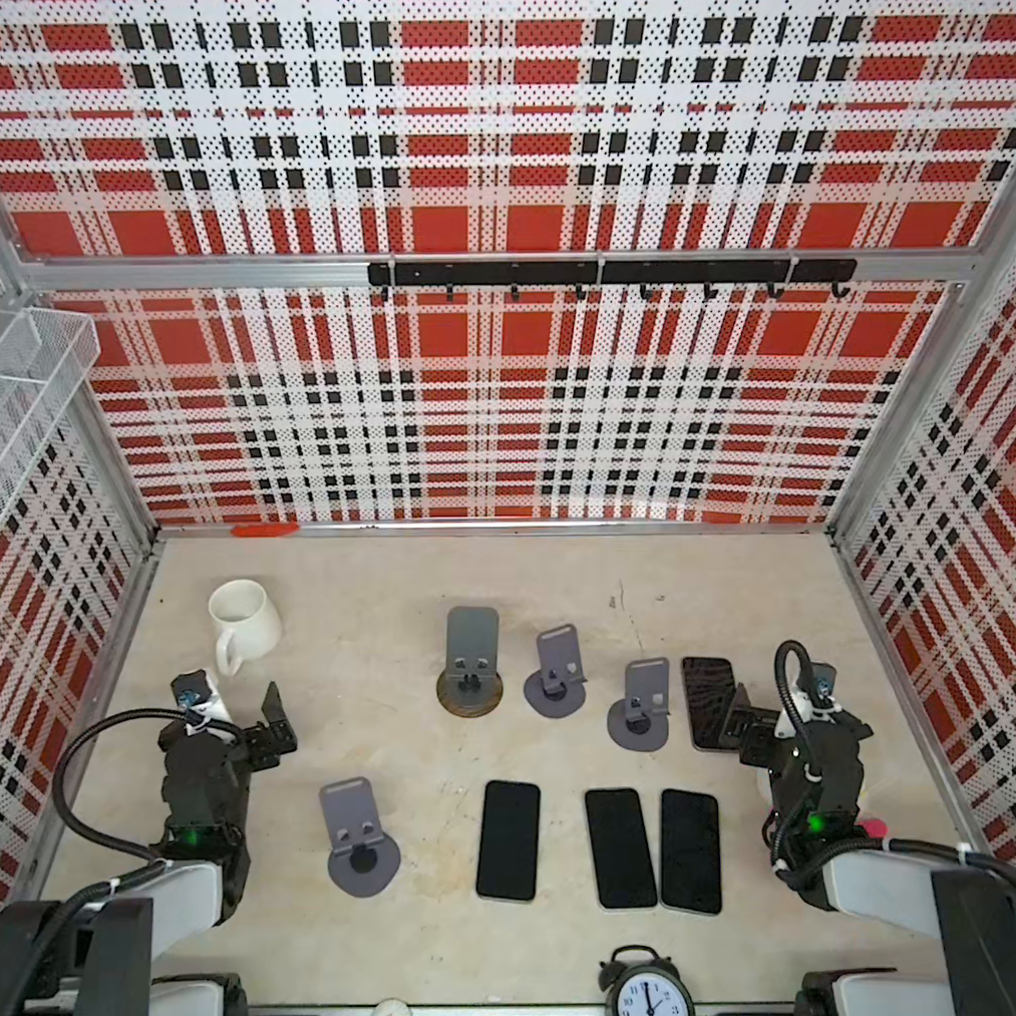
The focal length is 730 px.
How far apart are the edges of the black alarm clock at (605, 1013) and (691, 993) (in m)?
0.092
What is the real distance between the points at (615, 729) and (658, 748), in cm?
6.1
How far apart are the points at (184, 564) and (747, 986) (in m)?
0.992
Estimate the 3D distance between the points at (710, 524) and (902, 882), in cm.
80.1
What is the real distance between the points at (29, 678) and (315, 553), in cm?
45.1
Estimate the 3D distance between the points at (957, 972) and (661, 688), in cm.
48.9
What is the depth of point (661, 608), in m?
1.128
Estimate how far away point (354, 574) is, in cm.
119.2
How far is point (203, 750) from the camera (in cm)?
69.4
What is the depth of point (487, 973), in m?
0.805
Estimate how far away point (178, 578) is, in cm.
117.6
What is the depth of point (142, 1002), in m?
0.461
